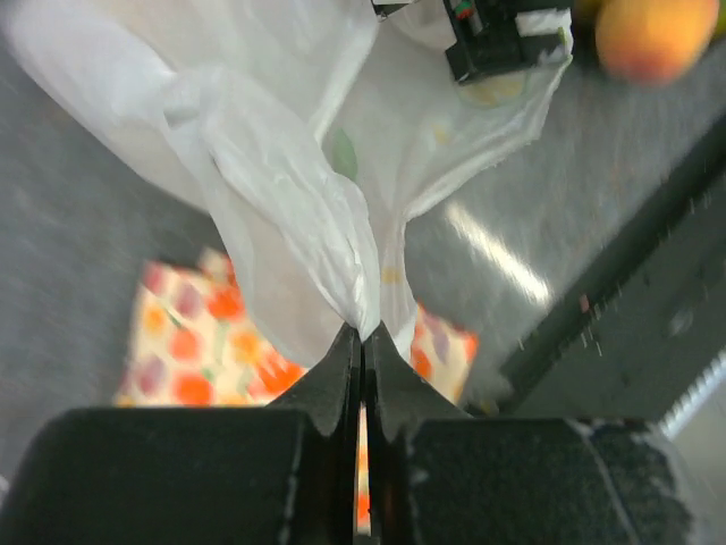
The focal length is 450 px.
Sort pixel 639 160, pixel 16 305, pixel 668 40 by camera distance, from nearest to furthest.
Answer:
1. pixel 668 40
2. pixel 16 305
3. pixel 639 160

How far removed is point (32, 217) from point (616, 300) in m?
0.516

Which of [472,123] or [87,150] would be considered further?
[87,150]

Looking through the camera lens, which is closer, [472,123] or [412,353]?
[472,123]

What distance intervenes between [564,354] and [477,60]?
0.891 feet

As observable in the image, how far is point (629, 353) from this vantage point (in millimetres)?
398

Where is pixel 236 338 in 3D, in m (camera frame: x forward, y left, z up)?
(0.354, 0.106, -0.052)

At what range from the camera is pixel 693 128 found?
15.96 inches

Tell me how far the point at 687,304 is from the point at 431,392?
0.416 meters

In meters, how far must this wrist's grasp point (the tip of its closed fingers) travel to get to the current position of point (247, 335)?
0.228

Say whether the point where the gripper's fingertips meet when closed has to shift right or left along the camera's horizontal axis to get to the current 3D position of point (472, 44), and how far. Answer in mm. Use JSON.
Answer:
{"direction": "right", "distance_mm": 57}

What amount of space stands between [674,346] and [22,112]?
607 millimetres

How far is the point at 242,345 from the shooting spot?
35.4cm

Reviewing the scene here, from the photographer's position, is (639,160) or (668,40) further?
(639,160)

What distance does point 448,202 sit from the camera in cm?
39.2

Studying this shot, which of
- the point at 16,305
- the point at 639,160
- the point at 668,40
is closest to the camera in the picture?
the point at 668,40

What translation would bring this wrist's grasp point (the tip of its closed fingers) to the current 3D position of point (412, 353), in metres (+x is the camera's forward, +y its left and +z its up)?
(0.222, -0.037, -0.048)

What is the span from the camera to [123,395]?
0.364 meters

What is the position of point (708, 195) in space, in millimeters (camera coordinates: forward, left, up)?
(404, -311, 72)

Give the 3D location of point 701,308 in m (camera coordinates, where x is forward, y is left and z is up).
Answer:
(0.400, -0.302, -0.031)

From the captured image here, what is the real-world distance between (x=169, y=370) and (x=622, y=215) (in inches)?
16.22

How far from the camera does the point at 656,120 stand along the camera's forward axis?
1.322ft

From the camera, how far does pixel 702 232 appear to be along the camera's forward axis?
40.2cm

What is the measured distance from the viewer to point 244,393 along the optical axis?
35.0 cm

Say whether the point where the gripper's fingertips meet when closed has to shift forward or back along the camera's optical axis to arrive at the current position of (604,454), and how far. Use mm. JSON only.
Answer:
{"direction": "back", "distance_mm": 117}

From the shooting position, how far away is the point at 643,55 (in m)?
0.336

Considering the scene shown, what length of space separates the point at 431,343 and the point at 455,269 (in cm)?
6.9
